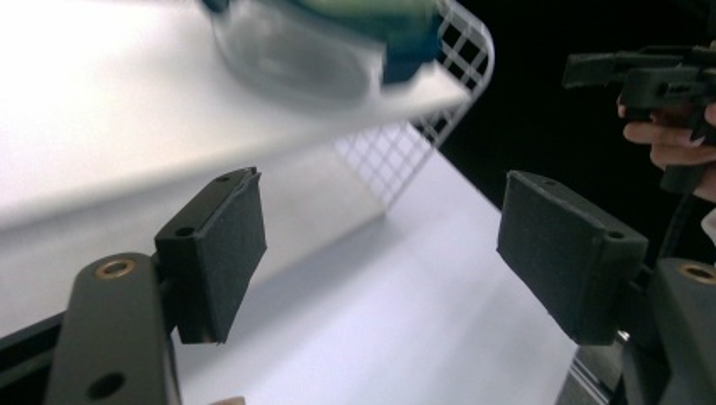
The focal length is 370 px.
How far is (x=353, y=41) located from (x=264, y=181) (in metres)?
0.267

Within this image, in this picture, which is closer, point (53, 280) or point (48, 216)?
point (48, 216)

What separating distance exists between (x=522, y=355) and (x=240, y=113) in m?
0.431

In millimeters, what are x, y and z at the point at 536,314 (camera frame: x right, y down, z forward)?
(245, 154, 503)

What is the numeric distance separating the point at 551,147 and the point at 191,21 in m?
1.016

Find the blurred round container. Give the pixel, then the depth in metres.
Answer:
(296, 58), 0.210 metres

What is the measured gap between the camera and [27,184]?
13.4 centimetres

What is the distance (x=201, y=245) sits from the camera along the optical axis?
7.2 centimetres

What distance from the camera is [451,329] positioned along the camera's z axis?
427mm

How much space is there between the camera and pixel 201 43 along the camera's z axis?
0.237 m

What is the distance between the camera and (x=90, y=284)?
65mm

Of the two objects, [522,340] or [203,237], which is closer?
[203,237]

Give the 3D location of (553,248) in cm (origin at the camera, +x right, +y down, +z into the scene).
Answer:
(4.7, 1.1, 8.7)

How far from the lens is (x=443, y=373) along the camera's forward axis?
386mm

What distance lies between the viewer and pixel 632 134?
32.5 cm

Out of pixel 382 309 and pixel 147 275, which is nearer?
pixel 147 275

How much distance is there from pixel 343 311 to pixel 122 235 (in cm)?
22.1

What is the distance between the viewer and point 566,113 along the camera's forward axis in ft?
3.217
